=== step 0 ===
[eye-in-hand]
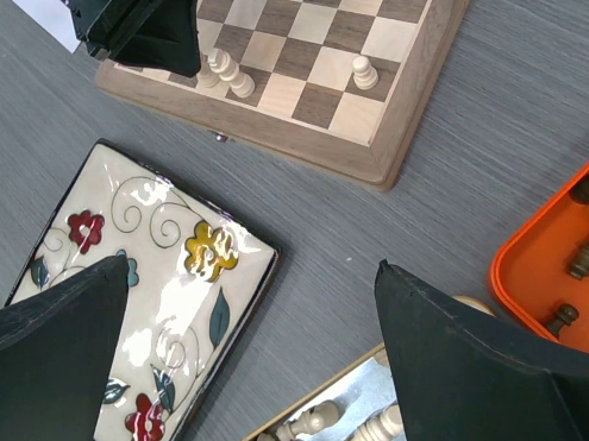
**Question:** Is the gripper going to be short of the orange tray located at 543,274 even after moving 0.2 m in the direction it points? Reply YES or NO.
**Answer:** NO

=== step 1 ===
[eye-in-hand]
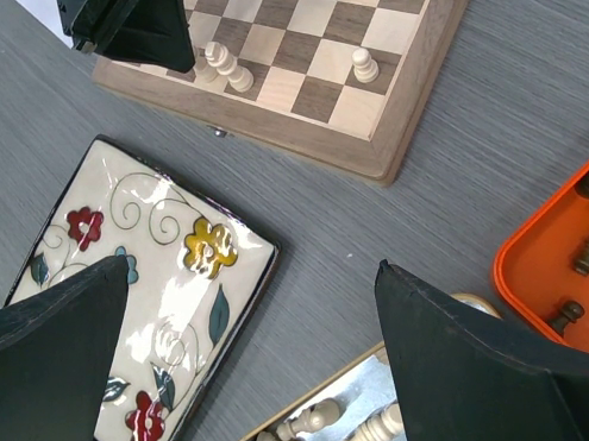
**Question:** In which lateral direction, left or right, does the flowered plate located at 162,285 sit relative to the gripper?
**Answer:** left

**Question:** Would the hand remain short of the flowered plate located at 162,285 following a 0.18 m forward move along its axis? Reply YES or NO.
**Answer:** NO

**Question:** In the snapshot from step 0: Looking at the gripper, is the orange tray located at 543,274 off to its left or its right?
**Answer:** right

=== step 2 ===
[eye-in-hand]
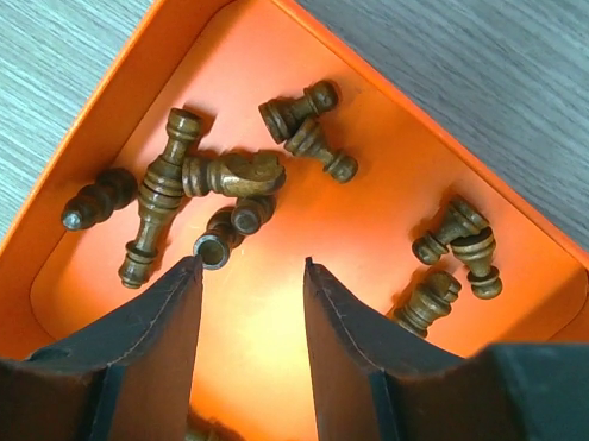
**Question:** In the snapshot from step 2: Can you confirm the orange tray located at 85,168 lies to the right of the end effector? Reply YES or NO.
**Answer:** NO

